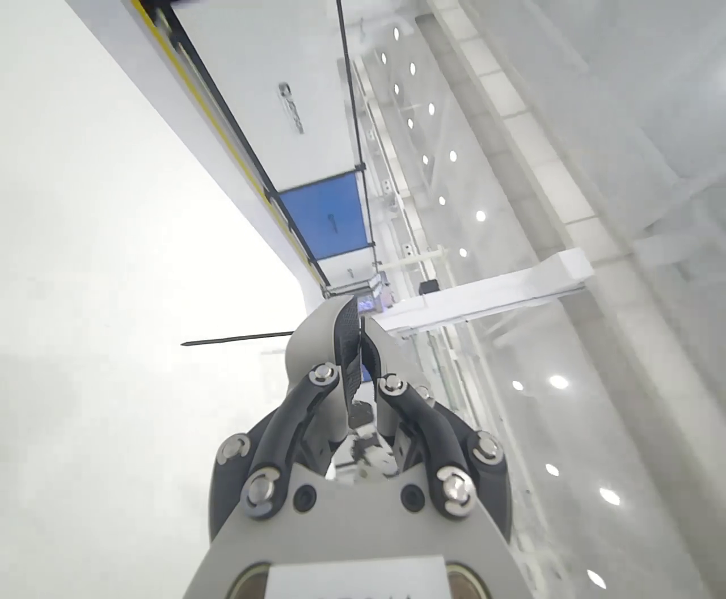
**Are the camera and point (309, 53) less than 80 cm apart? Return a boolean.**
False

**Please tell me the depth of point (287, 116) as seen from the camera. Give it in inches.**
About 74.8 in.

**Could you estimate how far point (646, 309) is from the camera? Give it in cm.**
About 215.5 cm.

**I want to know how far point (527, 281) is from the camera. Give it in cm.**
About 293.5 cm.

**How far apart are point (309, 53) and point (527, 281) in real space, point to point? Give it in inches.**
About 114.7 in.

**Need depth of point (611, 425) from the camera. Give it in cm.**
About 252.1 cm.

